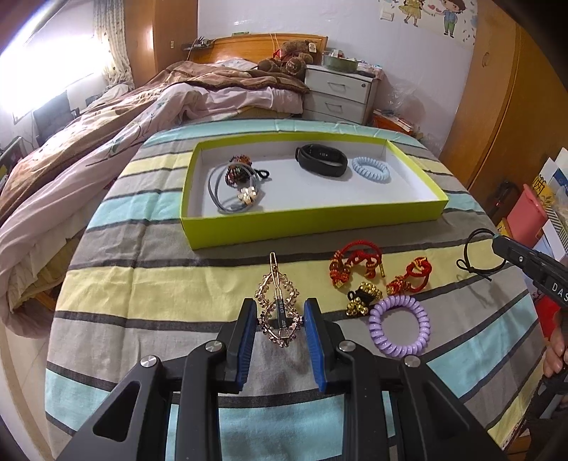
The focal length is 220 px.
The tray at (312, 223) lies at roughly 17.6 cm from the camera.
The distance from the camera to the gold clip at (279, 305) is 12.3 cm.
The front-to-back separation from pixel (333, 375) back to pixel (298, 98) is 98.3 cm.
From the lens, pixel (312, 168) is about 24.4 cm away.
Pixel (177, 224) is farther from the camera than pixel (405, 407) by 14.1 cm.
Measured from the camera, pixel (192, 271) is 15.8 cm away.
